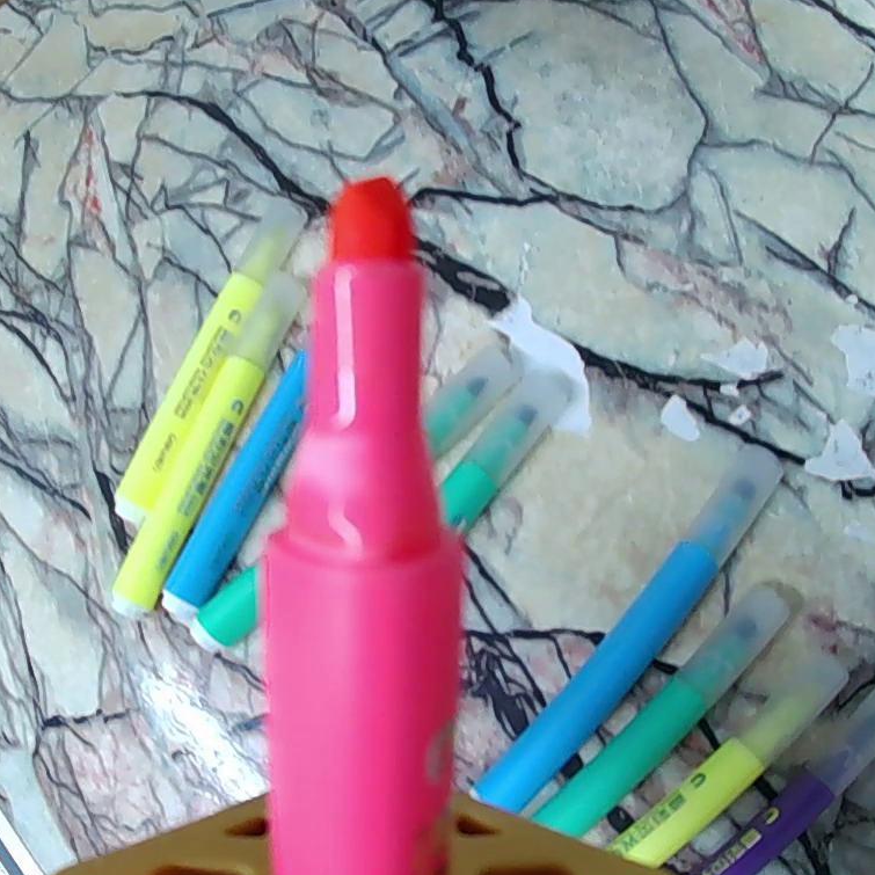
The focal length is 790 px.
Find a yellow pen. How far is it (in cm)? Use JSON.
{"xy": [237, 386], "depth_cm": 26.8}
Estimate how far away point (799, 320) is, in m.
0.228
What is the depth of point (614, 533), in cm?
22.1
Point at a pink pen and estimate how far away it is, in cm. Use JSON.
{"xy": [365, 562], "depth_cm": 4.9}
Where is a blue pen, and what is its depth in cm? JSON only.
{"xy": [690, 567], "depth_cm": 20.0}
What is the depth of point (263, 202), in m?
0.315
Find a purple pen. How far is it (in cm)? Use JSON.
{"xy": [860, 739], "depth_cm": 16.2}
